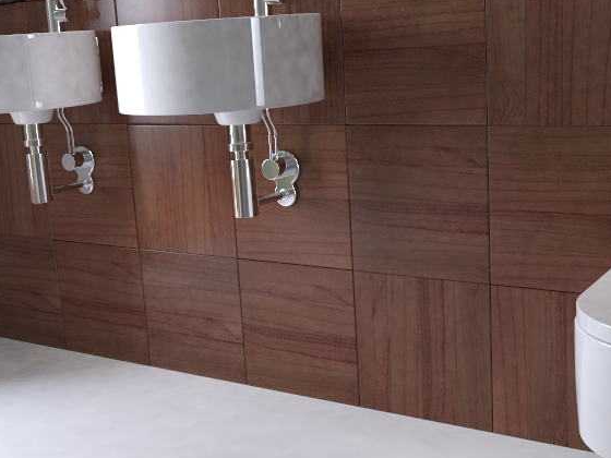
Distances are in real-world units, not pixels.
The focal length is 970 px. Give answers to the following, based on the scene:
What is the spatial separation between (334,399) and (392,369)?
0.59 feet

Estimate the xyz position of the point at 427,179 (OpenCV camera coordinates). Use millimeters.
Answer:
(246, -100, 1968)

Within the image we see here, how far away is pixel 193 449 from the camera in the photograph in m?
2.00

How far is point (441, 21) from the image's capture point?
1.88 meters

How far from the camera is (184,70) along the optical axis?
1739 mm

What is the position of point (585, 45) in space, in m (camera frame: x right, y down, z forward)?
(0.50, -0.33, 1.74)

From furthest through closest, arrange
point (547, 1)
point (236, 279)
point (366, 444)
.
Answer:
point (236, 279) → point (366, 444) → point (547, 1)

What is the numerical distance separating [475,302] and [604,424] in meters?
0.66

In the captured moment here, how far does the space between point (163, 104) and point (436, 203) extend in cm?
59

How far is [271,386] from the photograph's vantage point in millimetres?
2308

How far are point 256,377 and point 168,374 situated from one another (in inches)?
10.5

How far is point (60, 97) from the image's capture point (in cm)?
215

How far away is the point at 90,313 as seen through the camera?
261 cm

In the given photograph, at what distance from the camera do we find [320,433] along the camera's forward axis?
6.73 feet

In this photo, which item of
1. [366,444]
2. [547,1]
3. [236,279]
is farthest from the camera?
[236,279]

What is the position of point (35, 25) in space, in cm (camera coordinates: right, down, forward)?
(-70, -53, 250)

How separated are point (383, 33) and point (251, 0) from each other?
0.33 meters

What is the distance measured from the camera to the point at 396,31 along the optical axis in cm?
194

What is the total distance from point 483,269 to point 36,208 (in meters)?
1.31

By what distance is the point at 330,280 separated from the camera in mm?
2150

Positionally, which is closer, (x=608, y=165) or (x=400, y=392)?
(x=608, y=165)

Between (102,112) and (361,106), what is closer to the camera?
(361,106)

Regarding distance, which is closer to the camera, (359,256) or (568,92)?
(568,92)
